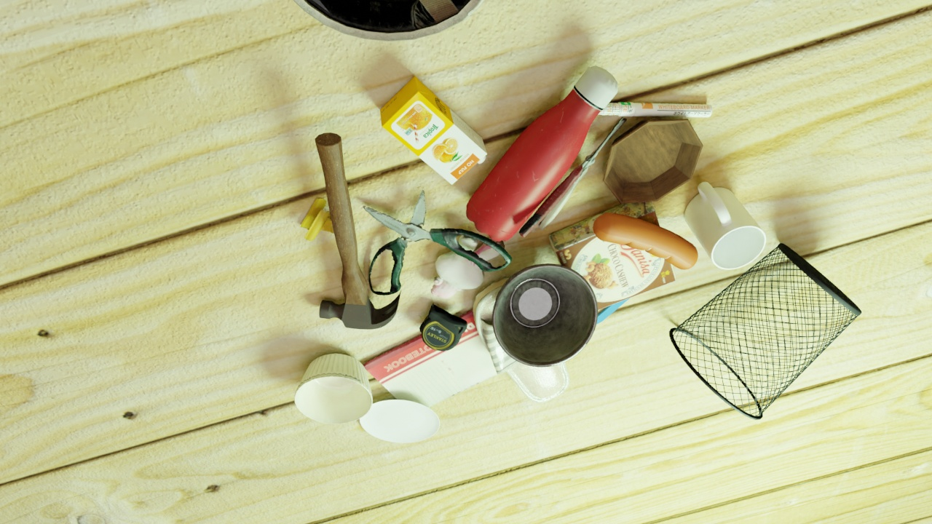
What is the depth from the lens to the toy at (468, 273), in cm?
92.2
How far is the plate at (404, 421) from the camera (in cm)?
112.6
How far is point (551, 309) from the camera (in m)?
0.892
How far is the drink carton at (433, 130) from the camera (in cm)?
78.1
